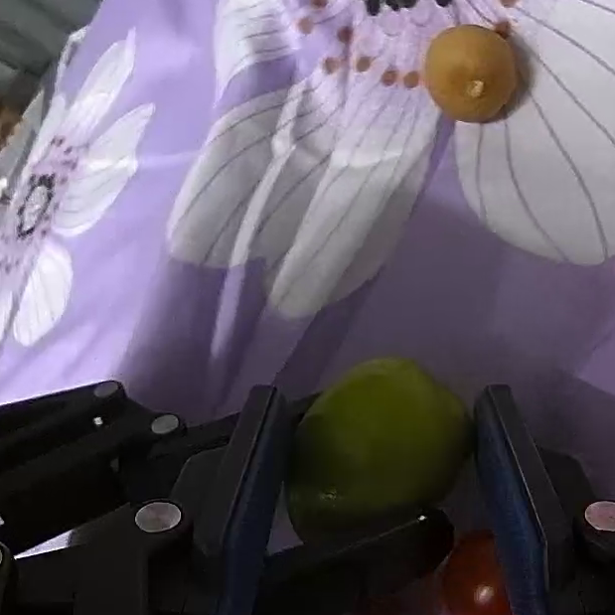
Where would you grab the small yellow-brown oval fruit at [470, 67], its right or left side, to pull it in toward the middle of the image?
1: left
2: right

1

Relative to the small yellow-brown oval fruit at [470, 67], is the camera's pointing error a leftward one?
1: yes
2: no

1

